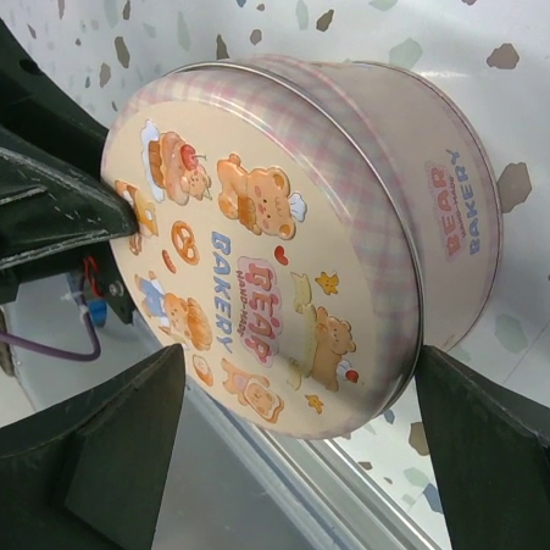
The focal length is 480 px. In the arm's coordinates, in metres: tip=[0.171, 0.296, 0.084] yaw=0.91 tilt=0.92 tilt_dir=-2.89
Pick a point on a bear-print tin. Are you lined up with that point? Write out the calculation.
Bear-print tin: pixel (273, 261)
Where the gripper would land if lowered straight down: (299, 357)
Gap right in the image ≈ -0.005 m
Gap up in the image ≈ 0.031 m
Image right, in the arm's axes = (cos(yaw), sin(yaw)) = (cos(0.91), sin(0.91)) = (0.614, 0.790)
Image up, in the arm's axes = (-sin(yaw), cos(yaw)) = (-0.790, 0.614)
Move = gap right × image right + gap up × image up = -0.005 × (0.614, 0.790) + 0.031 × (-0.790, 0.614) = (-0.028, 0.015) m
Goal = tip + move = (0.171, 0.296) + (-0.028, 0.015) = (0.143, 0.311) m
Distance to move = √((-0.028)² + 0.015²) = 0.032 m
Lined up (within 0.02 m)? 0.032 ≥ 0.02, so no
